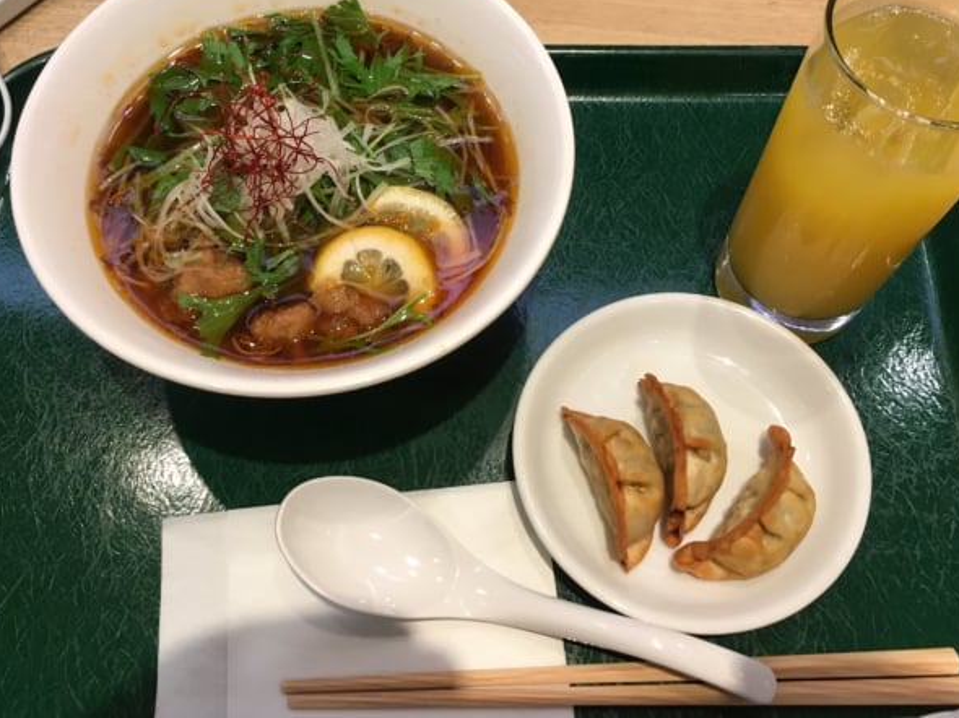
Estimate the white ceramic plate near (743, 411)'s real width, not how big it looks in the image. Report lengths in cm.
Approximately 12.9 centimeters.
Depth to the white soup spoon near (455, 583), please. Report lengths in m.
0.366 meters or so.
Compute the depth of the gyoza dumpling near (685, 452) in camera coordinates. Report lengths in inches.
Close to 14.8 inches.
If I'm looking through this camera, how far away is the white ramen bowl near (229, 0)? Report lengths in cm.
It's roughly 41.5 centimeters from the lens.
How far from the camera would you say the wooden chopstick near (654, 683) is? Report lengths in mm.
I'd say 356 millimeters.
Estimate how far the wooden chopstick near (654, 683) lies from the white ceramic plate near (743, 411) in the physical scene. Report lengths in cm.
I'd say 10.5 centimeters.
